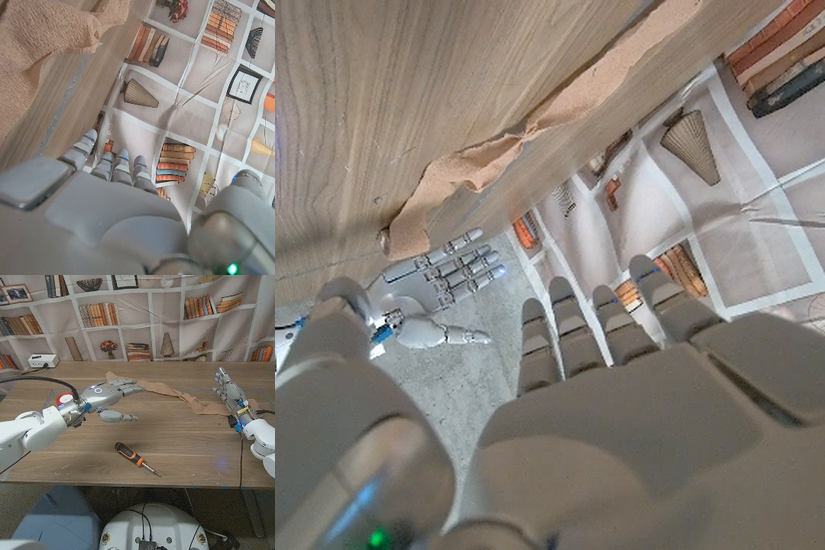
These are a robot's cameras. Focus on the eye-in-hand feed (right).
From the lens, the wrap at (469, 162) is about 17.6 in away.
The distance between the lens and the point at (662, 203) is 26.8 in.
Relative to the point at (456, 45), the point at (394, 374) is further back by 23.1 in.
Seen from the camera, the point at (361, 229) lies at a depth of 21.1 in.
Measured from the camera, the point at (708, 92) is 22.0 in away.
From the lens, the point at (642, 212) is about 28.1 in away.
The distance from the camera to the point at (367, 203) is 18.2 in.
A string stretched from the point at (662, 203) to the wrap at (469, 162) would measure 15.8 in.
